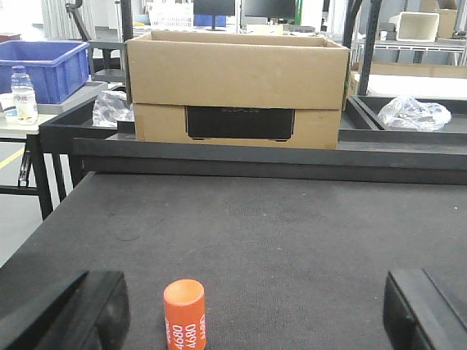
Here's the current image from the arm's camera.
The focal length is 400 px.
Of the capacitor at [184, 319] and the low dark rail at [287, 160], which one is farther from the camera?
the low dark rail
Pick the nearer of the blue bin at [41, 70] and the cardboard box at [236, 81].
the cardboard box
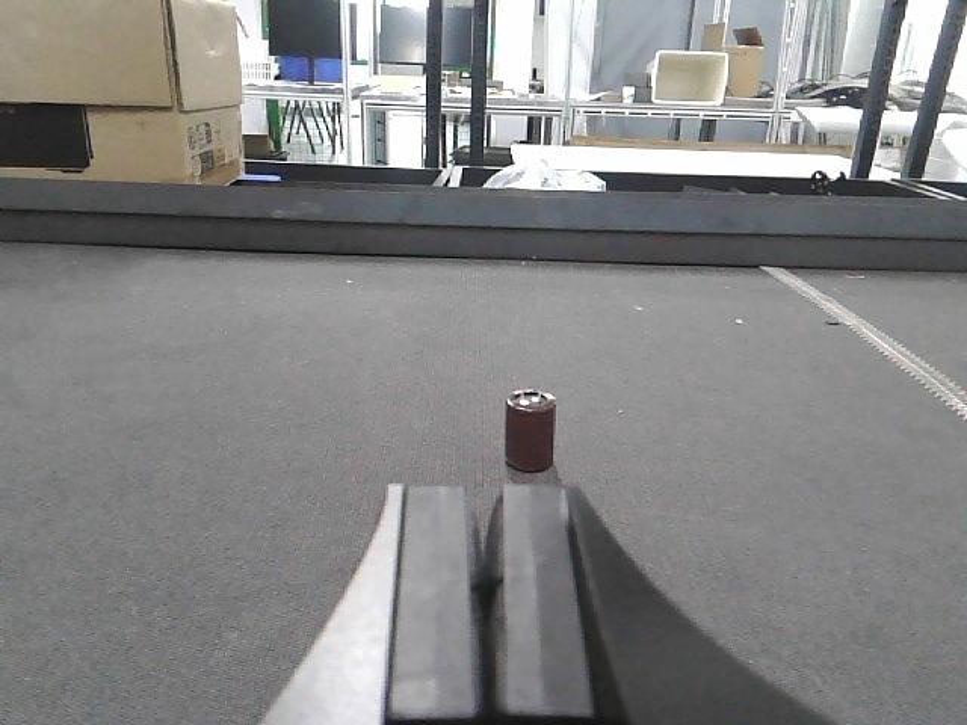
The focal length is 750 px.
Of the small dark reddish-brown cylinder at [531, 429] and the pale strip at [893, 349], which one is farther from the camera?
the pale strip
